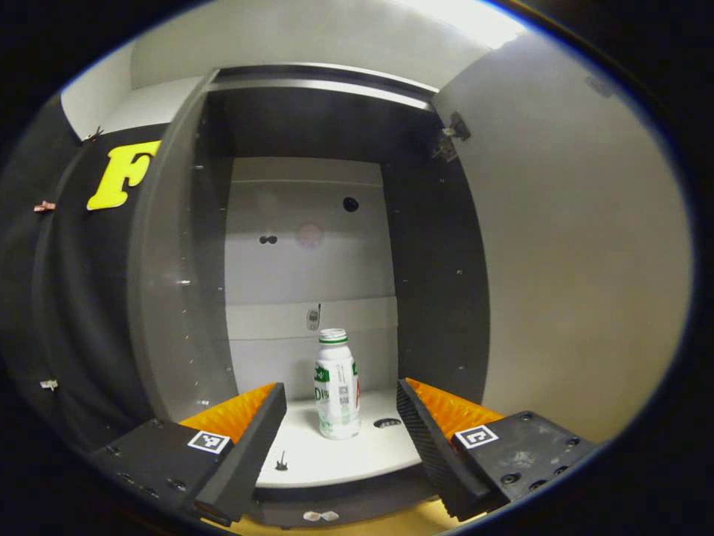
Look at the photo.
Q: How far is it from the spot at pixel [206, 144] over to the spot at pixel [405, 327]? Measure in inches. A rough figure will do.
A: Roughly 21 in
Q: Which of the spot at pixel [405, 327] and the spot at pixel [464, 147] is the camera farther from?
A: The spot at pixel [405, 327]
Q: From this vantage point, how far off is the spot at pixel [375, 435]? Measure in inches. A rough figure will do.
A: Roughly 11 in
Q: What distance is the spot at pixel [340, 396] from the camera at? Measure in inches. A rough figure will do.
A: Roughly 12 in
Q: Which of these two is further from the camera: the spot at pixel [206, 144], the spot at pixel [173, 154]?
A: The spot at pixel [206, 144]
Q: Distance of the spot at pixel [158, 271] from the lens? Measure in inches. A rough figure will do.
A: Roughly 6 in
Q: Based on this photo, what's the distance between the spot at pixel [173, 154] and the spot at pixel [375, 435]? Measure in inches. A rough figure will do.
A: Roughly 20 in
